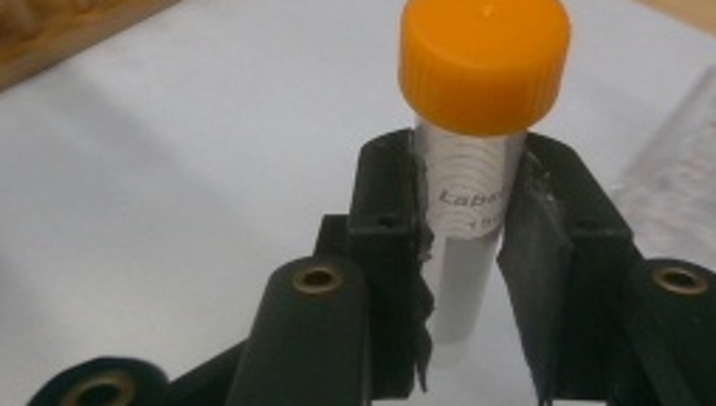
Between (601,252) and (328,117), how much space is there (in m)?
0.25

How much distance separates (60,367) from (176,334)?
0.137ft

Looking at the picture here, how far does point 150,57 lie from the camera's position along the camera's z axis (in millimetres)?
343

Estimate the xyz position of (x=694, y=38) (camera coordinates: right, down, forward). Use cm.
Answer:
(19.7, -9.6, 33.8)

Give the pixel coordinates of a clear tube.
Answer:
(469, 255)

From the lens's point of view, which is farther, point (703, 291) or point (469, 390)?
point (469, 390)

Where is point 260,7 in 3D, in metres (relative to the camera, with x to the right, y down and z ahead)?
(-0.059, -0.119, 0.369)

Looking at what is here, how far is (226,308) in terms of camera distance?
0.25 m

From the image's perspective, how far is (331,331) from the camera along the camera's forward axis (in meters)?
0.06

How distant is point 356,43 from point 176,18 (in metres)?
0.11

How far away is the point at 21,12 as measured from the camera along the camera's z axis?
324 mm

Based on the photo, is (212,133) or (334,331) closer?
(334,331)

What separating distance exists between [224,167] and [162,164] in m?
0.03

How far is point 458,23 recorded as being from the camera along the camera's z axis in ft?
0.19

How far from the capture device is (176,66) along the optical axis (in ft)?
1.11

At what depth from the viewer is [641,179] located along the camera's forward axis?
19.0cm

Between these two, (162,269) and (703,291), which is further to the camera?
(162,269)

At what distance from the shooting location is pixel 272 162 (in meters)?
0.29
